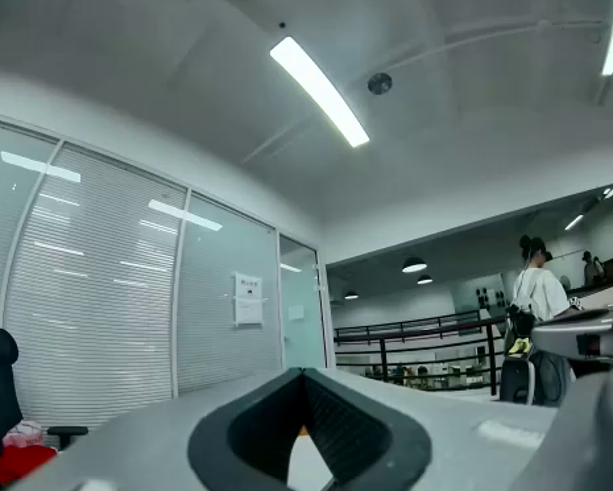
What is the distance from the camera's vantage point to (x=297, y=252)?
261.4 centimetres

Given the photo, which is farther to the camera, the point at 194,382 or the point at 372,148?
the point at 372,148

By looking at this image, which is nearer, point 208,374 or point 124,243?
point 124,243

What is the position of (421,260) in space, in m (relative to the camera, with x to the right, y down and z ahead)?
(2.245, 0.253, 3.612)

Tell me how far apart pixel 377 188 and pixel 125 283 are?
3071 millimetres

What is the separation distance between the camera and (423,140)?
8.453 ft

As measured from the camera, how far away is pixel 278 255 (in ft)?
7.284

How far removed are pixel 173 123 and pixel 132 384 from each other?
213.5 centimetres

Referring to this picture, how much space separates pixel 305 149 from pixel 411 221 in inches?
66.97

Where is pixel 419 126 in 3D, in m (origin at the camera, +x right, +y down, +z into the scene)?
(1.553, -1.685, 2.408)

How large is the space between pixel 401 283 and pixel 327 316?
308.5cm

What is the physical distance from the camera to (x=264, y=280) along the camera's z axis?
1.934 m

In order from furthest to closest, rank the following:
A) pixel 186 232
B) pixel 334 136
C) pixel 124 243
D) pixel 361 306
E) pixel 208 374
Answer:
1. pixel 361 306
2. pixel 334 136
3. pixel 186 232
4. pixel 208 374
5. pixel 124 243

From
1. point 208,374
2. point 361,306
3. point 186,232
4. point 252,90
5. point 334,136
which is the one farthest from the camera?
point 361,306

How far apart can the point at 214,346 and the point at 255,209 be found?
1.430 meters

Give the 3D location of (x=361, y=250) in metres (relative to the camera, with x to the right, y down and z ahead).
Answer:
(0.779, 0.057, 2.761)

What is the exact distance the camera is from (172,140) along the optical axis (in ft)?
4.943

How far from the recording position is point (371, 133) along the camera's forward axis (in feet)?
8.393

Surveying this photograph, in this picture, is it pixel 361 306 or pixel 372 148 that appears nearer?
pixel 372 148

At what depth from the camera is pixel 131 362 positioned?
32.42 inches

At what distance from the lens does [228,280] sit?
1.609 meters

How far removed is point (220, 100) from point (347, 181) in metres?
2.129

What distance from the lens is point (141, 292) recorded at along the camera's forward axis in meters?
1.032
